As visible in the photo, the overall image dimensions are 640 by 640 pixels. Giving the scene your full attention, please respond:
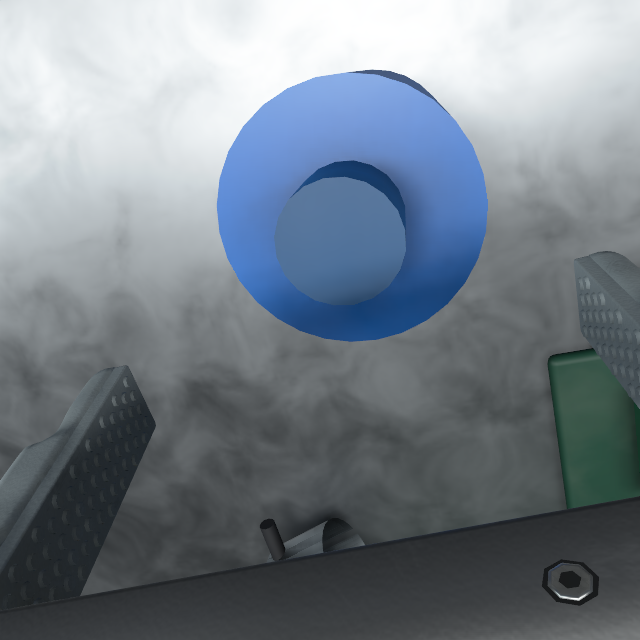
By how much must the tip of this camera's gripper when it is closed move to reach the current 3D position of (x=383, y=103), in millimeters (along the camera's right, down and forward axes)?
(15, -81, 56)

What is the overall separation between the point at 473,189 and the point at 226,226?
0.092 meters

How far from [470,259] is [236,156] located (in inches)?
3.69

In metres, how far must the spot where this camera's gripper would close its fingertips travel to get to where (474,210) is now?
0.094

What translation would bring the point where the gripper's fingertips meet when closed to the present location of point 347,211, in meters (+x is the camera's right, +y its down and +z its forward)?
(0.001, -0.041, 0.036)

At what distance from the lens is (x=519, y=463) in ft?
1.521

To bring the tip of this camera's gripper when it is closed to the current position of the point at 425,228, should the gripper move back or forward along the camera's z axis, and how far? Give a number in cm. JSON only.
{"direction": "forward", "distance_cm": 7.1}

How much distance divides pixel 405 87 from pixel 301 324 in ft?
0.315

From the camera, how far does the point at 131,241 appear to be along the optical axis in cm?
43.4

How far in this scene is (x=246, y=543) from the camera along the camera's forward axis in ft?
1.734

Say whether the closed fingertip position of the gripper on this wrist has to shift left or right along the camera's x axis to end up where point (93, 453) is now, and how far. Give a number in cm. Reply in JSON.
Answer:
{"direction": "left", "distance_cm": 5.6}

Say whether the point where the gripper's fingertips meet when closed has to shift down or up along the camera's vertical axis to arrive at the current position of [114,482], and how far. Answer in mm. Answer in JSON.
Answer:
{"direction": "down", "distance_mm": 29}

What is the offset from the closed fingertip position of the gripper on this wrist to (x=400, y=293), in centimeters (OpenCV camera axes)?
(2.4, -1.7, 8.1)

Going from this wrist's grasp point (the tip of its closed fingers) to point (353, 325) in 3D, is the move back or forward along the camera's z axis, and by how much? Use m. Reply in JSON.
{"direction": "forward", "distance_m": 0.089}

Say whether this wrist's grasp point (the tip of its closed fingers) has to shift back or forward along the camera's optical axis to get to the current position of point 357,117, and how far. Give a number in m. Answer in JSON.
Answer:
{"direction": "forward", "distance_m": 0.059}

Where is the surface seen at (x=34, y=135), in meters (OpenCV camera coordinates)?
(-0.194, -0.125, 0.414)

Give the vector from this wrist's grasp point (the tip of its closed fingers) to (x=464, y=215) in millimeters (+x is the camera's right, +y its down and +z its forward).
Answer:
(45, -45, 67)

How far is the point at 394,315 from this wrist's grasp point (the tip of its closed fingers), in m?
0.088

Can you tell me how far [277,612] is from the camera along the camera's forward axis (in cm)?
6.0

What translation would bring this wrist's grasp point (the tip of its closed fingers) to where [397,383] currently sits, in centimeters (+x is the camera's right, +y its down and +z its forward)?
(5.0, 4.0, 29.8)
